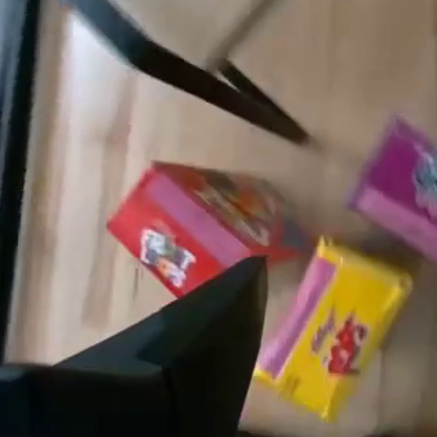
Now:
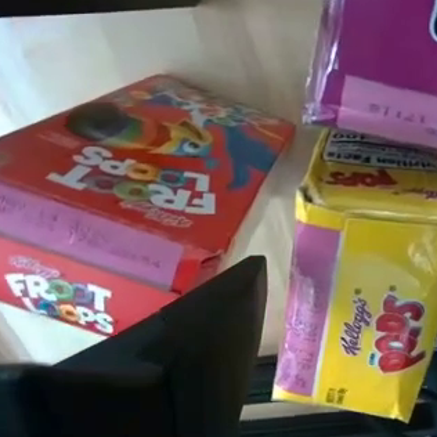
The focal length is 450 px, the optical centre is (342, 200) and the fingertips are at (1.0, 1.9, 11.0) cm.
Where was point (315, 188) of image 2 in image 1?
[331, 238]
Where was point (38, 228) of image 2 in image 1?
[179, 210]
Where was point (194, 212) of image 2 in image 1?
[257, 240]
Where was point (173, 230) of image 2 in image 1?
[245, 242]
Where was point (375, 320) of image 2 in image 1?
[336, 330]
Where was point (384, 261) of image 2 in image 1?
[355, 292]
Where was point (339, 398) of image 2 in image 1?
[293, 387]
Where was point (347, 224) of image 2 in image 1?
[342, 263]
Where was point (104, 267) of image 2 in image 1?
[201, 244]
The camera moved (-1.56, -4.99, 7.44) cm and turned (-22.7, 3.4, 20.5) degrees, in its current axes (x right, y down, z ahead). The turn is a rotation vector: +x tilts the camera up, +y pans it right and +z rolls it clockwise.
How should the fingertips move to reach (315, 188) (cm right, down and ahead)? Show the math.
Same point in image 1: (331, 238)
Lens distortion: small
With the camera's turn undone = (331, 238) rotated by (22.7, -3.4, -20.5) degrees = (285, 65)
Shift in y = 65 - 188 = -123 px
Pixels from centre = 65 - 200 = -135 px
Depth = (focal length * move down - pixels from centre * move ahead) / shift = (450 * (-4.99) - (-135) * 7.44) / (-123) = (-2245.5 - (-1004.4)) / (-123) = -1241.1 / (-123) = 10.1 cm
Right of the camera = (x - centre x) * depth / focal length = (315 - 342) * 10.1 / 450 = -0.6 cm
Down from the camera = (y - centre y) * depth / focal length = (188 - 200) * 10.1 / 450 = -0.3 cm
Offset = (right, down, depth) - fingertips = (-0.6, -0.3, 10.1) - (1.0, 1.9, 11.0) = (-1.6, -2.2, -0.9) cm
Would the fingertips close on that exact spot? no
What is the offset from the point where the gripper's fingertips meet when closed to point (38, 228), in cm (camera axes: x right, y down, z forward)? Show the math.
Same point in image 1: (179, 210)
Lens distortion: small
With the camera's turn undone = (179, 210) rotated by (22.7, -3.4, -20.5) degrees = (122, 94)
Shift in y = 94 - 228 = -134 px
Pixels from centre = 94 - 200 = -106 px
Depth = (focal length * move down - pixels from centre * move ahead) / shift = (450 * (-4.99) - (-106) * 7.44) / (-134) = (-2245.5 - (-788.64)) / (-134) = -1456.86 / (-134) = 10.9 cm
Right of the camera = (x - centre x) * depth / focal length = (38 - 342) * 10.9 / 450 = -7.4 cm
Down from the camera = (y - centre y) * depth / focal length = (228 - 200) * 10.9 / 450 = 0.7 cm
Offset = (right, down, depth) - fingertips = (-7.4, 0.7, 10.9) - (1.0, 1.9, 11.0) = (-8.4, -1.2, -0.1) cm
Would the fingertips close on that exact spot? no
